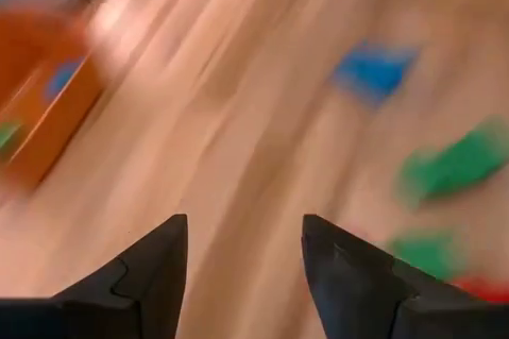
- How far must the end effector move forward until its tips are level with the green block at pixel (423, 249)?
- 10.3 cm.
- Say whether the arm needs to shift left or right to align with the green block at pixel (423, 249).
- Right.
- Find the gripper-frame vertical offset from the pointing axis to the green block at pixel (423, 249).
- Down: 7.2 cm.
